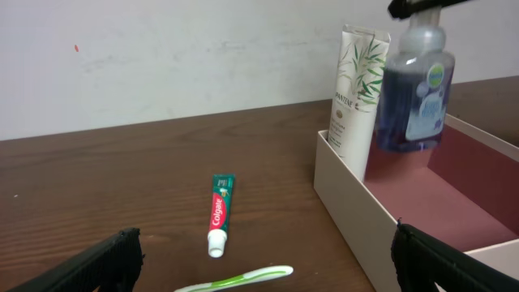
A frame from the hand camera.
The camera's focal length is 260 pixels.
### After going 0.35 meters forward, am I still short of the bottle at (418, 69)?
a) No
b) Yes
a)

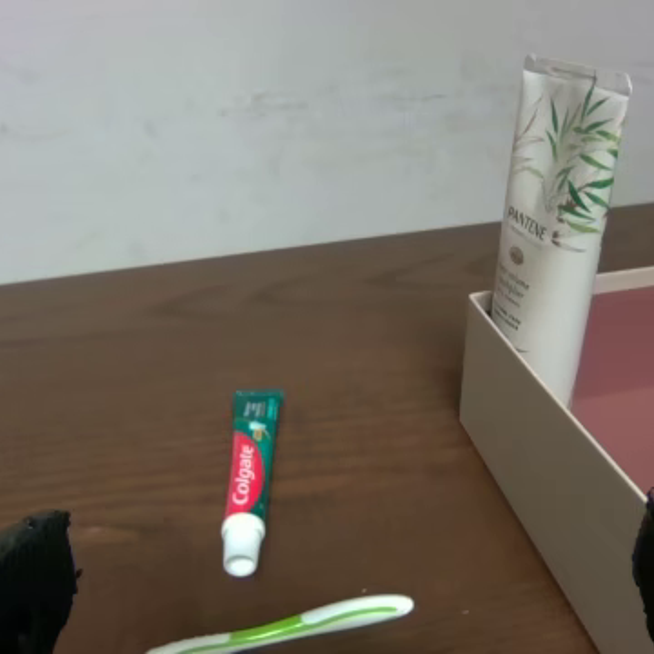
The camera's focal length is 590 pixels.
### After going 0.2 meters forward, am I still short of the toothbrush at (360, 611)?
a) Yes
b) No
b)

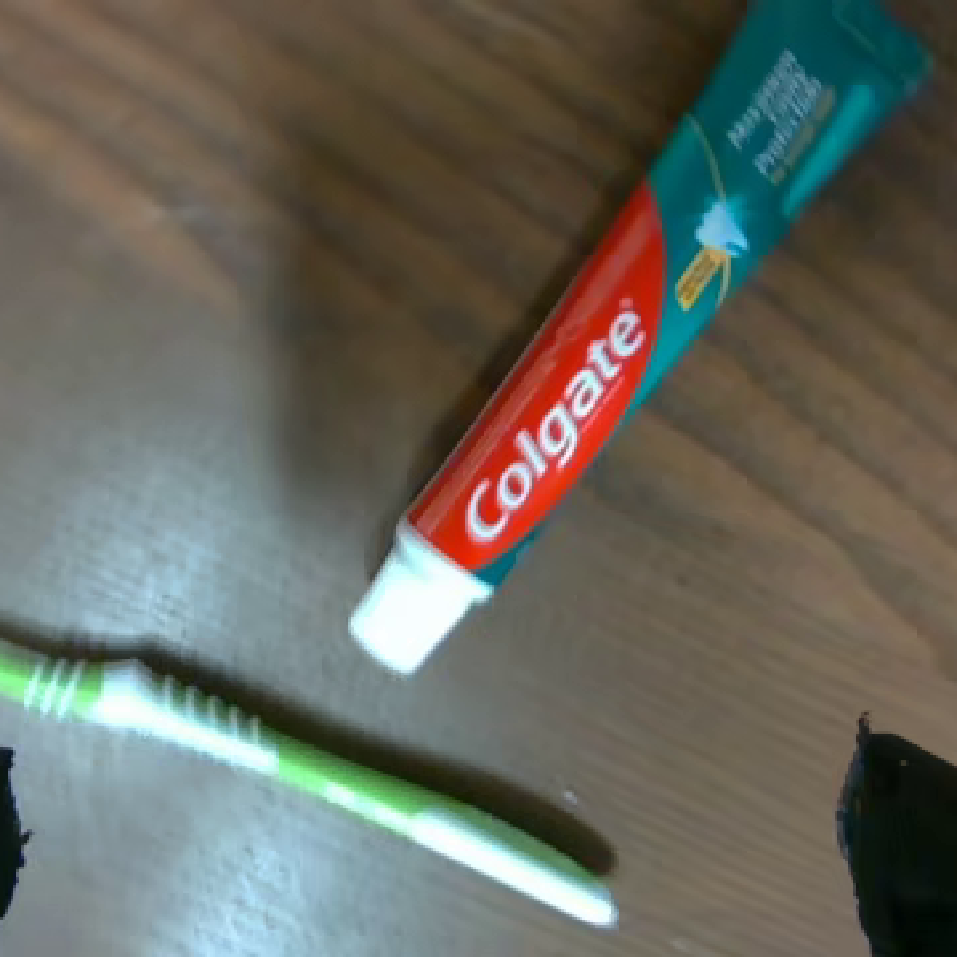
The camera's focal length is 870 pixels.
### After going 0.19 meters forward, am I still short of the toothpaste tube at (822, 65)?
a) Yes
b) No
b)

